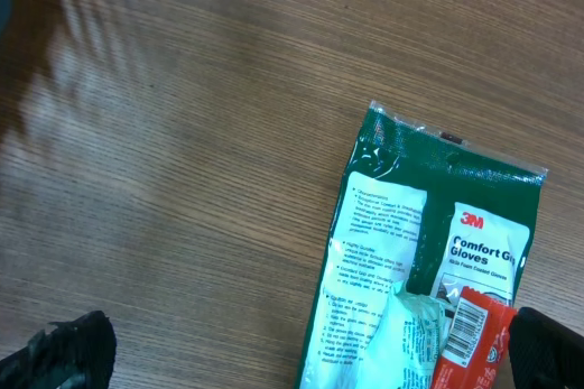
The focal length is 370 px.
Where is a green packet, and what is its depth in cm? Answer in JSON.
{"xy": [435, 220], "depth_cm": 23.1}
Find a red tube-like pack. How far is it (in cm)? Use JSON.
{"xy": [478, 343], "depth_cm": 18.7}
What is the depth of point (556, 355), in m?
0.071
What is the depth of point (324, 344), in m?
0.211
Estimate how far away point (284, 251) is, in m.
0.229
